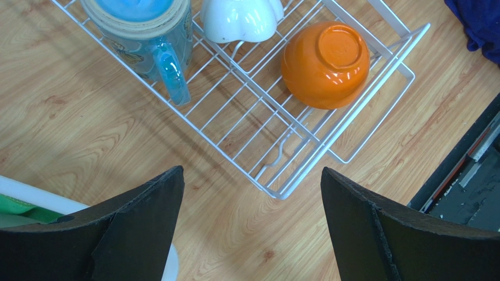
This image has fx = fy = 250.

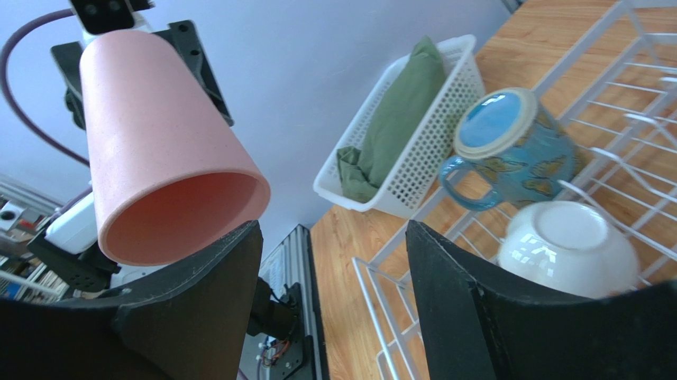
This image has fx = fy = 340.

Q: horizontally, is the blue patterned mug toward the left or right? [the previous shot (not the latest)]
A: left
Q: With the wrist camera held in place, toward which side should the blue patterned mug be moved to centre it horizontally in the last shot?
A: left
